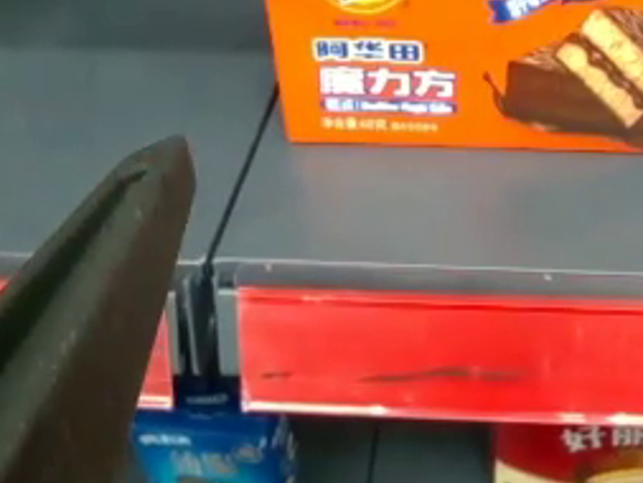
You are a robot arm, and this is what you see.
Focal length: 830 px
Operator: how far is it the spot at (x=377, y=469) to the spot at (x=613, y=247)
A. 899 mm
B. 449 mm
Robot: B
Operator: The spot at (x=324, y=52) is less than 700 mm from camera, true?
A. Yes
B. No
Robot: A
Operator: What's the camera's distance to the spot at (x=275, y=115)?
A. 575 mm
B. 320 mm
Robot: B
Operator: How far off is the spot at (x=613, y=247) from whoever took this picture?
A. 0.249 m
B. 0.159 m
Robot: A
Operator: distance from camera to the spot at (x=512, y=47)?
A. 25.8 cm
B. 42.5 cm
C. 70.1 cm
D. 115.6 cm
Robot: A
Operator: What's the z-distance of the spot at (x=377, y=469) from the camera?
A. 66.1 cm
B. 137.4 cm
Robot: A
